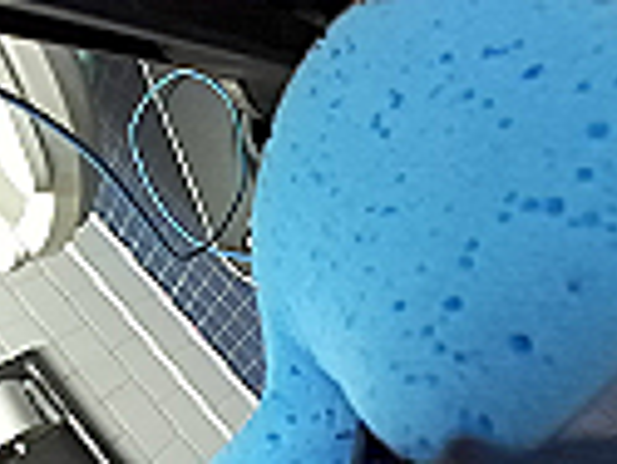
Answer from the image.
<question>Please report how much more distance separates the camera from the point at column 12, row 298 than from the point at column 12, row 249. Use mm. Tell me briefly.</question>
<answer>Approximately 355 mm.</answer>
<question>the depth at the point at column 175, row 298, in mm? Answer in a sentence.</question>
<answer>It's about 1052 mm away.</answer>
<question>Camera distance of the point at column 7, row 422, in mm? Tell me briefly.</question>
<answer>About 785 mm from the camera.</answer>
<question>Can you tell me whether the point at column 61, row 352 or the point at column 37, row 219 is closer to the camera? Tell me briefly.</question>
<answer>The point at column 37, row 219, it seems.</answer>
